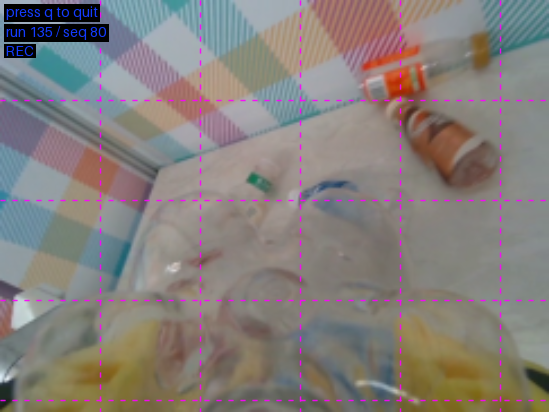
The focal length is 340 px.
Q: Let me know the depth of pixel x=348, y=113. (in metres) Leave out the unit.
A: 0.538
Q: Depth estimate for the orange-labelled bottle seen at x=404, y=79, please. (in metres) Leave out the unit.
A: 0.440
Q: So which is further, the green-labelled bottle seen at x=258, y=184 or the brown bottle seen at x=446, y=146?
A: green-labelled bottle
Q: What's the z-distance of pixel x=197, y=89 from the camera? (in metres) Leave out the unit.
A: 0.614
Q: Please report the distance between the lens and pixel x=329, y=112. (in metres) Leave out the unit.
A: 0.569
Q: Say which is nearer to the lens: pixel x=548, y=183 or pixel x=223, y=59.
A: pixel x=548, y=183
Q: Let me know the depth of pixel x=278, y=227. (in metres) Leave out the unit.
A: 0.524
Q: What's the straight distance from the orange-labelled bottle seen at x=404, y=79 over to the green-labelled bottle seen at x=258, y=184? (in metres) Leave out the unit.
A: 0.251
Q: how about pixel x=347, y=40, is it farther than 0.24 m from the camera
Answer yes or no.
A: Yes
